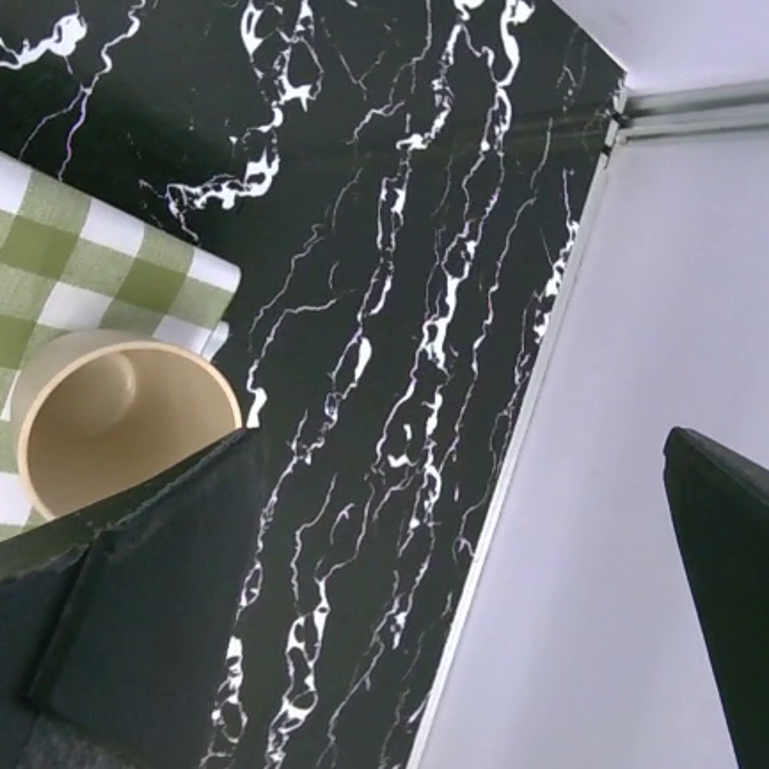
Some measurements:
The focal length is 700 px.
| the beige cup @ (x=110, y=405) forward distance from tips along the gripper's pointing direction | 12 centimeters |
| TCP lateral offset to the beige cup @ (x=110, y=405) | Left by 18 centimeters |
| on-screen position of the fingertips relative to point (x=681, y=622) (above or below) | Above |
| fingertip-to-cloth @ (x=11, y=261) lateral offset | Left by 20 centimeters |
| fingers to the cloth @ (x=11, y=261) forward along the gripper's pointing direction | 14 centimeters |
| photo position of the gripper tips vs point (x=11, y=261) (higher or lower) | Lower |
